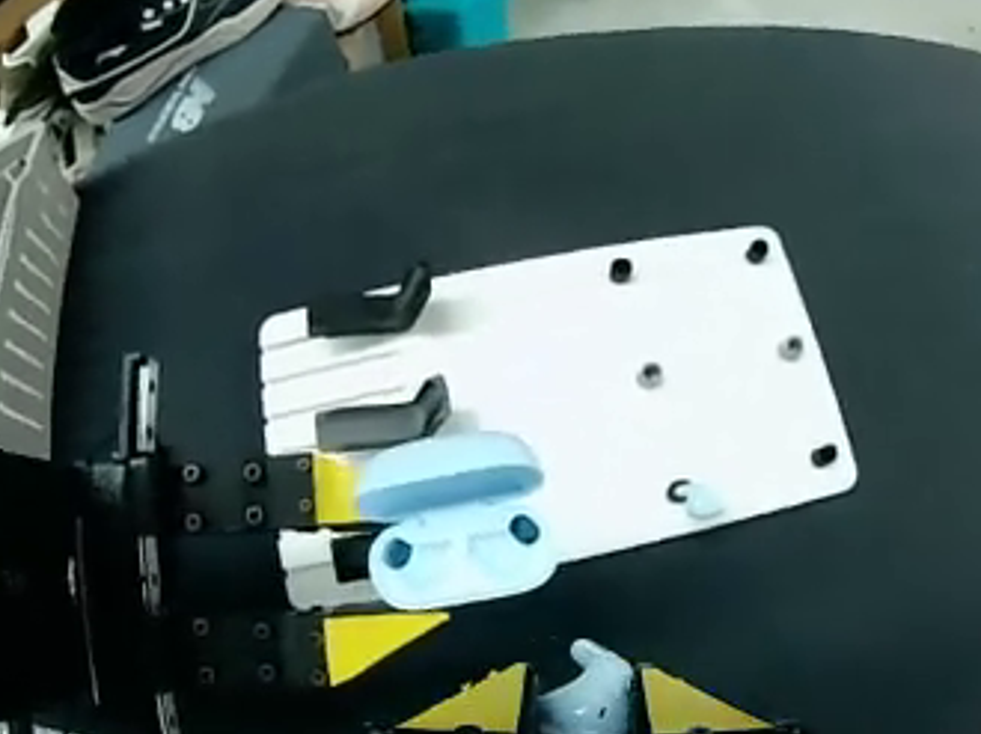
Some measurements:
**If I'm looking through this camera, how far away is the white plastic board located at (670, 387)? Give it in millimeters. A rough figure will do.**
316 mm

